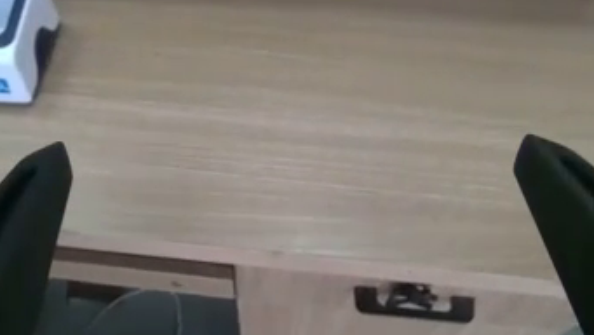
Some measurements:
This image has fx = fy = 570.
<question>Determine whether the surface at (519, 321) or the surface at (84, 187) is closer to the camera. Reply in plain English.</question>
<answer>The nearer one is the surface at (84, 187).</answer>
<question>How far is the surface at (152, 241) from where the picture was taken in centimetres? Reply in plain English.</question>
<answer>It's about 43.7 centimetres away.</answer>
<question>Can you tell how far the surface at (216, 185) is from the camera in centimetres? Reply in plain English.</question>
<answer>Estimated at 46.8 centimetres.</answer>
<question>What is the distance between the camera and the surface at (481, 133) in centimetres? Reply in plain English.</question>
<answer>51.8 centimetres from the camera.</answer>
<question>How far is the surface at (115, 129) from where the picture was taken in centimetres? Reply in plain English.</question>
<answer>About 49.3 centimetres.</answer>
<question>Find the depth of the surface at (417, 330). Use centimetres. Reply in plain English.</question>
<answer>About 61.2 centimetres.</answer>
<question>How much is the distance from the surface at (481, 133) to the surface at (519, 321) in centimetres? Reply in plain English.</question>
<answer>Just about 19.6 centimetres.</answer>
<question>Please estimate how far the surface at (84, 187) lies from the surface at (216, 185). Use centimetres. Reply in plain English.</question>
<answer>~11.0 centimetres</answer>
